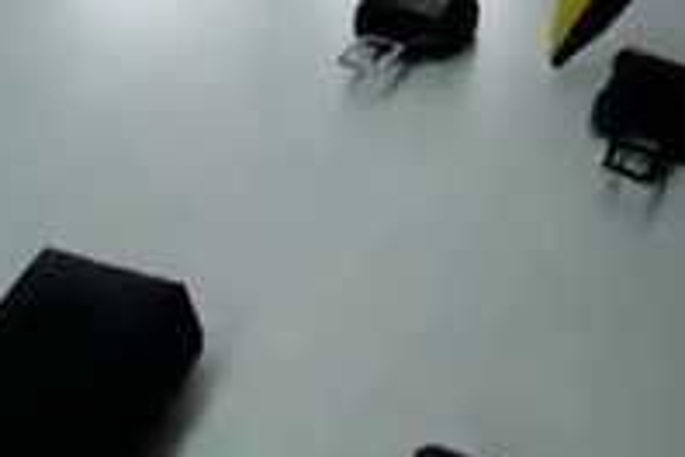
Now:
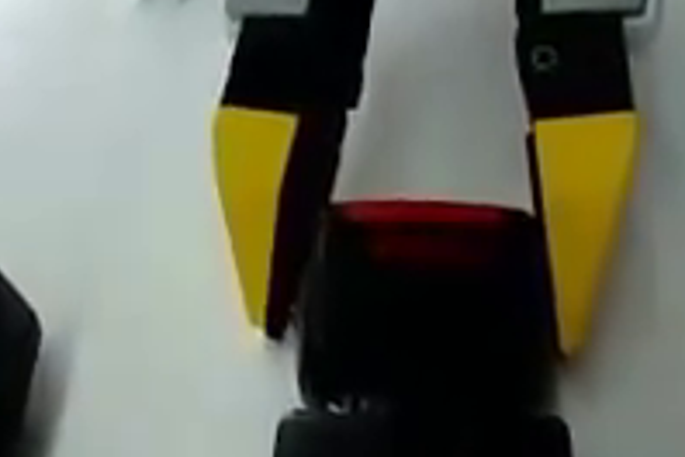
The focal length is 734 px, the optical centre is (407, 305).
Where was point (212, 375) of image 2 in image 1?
[341, 423]
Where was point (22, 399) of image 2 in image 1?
[171, 397]
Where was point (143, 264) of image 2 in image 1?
[304, 315]
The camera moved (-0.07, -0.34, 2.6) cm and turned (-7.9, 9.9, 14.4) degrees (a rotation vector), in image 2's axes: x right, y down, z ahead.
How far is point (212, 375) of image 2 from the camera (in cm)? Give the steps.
In image 1: (341, 423)
Lens distortion: small
Without the rotation = (341, 423) rotated by (7.9, -9.9, -14.4) degrees = (232, 352)
Disparity in y = 352 - 375 = -23 px
Pixels from centre = 352 - 305 = 47 px
Depth = (focal length * move down - pixels from centre * move ahead) / disparity = (734 * (-0.34) - 47 * 2.6) / (-23) = (-249.56 - 122.2) / (-23) = -371.76 / (-23) = 16.2 cm
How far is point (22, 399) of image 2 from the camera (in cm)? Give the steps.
In image 1: (171, 397)
Lens distortion: too large to triangulate
Depth: about 14.5 cm
